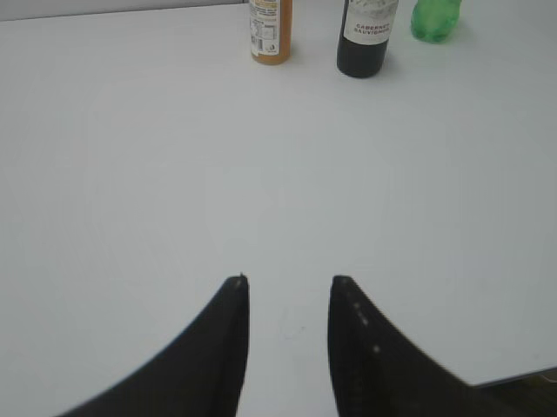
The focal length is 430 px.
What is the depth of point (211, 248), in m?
0.36
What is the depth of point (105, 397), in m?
0.07
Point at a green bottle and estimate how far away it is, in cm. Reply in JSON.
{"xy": [433, 16], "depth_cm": 55.0}
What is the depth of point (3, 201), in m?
0.37
